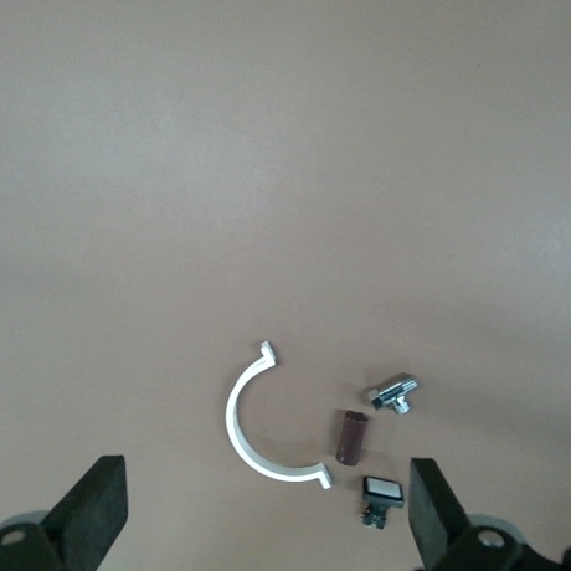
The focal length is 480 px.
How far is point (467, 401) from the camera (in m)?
0.596
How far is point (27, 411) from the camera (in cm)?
63.7
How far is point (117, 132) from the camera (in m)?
0.573
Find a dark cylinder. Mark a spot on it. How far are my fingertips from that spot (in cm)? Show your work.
Where the fingertips would meet: at (267, 485), depth ≈ 16.4 cm
Dark cylinder: at (356, 421), depth ≈ 58.4 cm
Ahead = object depth - fingertip depth = 58.4 - 16.4 = 42.0 cm
Right of the fingertips ≈ 8.2 cm
Down from the fingertips ≈ 8.1 cm
Total distance = sqrt(ahead^2 + right^2 + down^2) = sqrt(42.0^2 + 8.2^2 + 8.1^2) = 43.6 cm
